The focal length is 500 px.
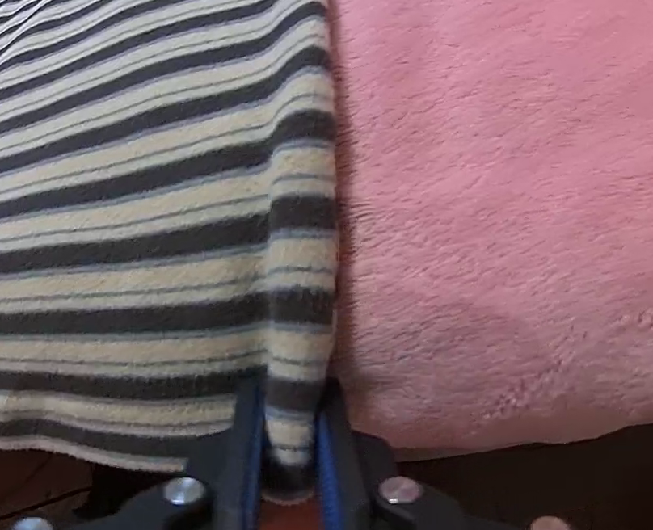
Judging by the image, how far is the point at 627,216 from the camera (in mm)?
98

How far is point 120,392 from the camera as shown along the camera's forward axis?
0.375 feet

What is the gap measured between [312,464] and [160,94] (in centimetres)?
10.8

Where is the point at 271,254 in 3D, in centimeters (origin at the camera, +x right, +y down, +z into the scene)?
(-1.2, -0.2, 10.7)

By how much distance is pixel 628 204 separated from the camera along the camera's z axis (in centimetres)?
9.9

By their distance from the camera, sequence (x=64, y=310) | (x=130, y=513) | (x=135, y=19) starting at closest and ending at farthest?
(x=130, y=513) → (x=64, y=310) → (x=135, y=19)

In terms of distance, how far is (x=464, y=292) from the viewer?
0.337ft

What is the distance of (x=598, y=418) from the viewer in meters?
0.105

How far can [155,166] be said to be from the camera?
124mm

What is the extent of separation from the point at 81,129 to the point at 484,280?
0.123m

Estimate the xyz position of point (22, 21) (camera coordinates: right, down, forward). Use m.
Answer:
(-0.145, -0.119, 0.185)

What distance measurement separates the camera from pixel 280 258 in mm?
105

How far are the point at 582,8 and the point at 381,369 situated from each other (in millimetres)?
118

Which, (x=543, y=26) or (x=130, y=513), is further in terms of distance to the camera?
(x=543, y=26)

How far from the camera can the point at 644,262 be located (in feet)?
0.313

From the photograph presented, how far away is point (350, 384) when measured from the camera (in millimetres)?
108

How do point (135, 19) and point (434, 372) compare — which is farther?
point (135, 19)

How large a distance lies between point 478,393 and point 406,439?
2.1 cm

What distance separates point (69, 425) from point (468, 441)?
0.106 m

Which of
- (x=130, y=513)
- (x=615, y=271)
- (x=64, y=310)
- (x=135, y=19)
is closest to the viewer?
(x=130, y=513)

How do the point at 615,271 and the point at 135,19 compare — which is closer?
the point at 615,271

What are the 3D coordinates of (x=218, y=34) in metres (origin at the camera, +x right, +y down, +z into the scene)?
(-0.032, -0.071, 0.137)
